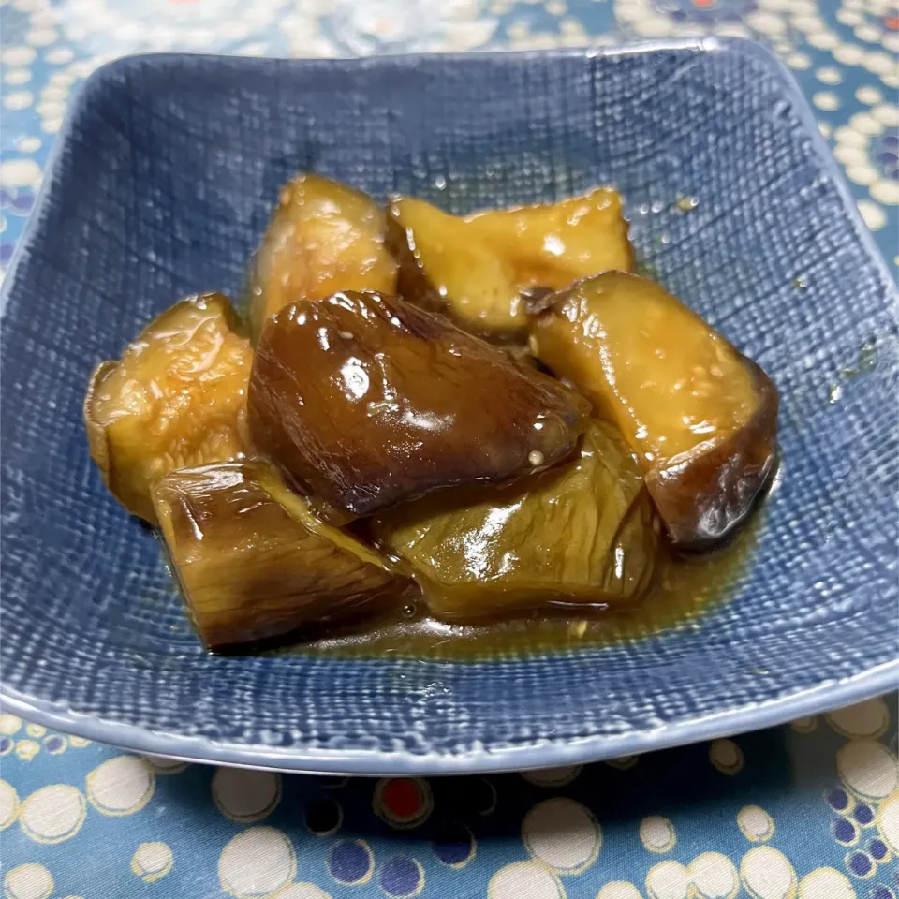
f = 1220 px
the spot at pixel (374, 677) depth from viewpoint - 0.18 m
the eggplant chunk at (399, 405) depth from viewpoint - 0.18 m
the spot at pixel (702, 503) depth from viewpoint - 0.19 m
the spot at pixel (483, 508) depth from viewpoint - 0.19 m
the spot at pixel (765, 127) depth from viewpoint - 0.23 m
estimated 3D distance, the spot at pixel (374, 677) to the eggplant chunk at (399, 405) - 0.04 m
